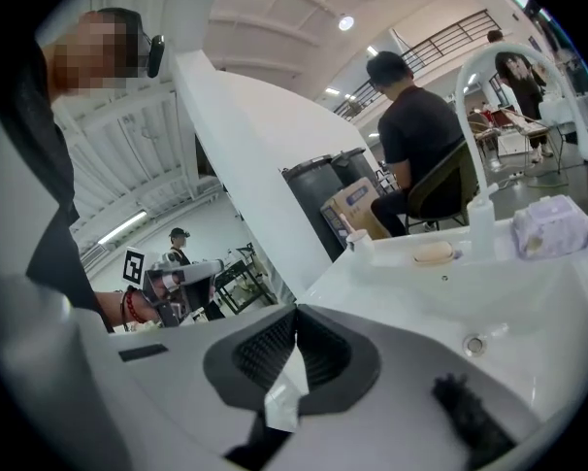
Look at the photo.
- how far away is the cup at x=360, y=240 from the camera in this shot
(Unit: mm) A rough figure will do.
- Along the camera's viewing axis, the cup at x=360, y=240 is 417 millimeters out.
- Work out how far point x=347, y=140 is from the camera's viewpoint. (Unit: mm) A rough figure will do.
- In this image, the depth of point x=347, y=140 is roughly 2844 millimeters.
- What distance is point x=295, y=117 from the camera at, in mm? A rough figure will do.
- In this image, the depth of point x=295, y=117 is roughly 2124 millimeters.
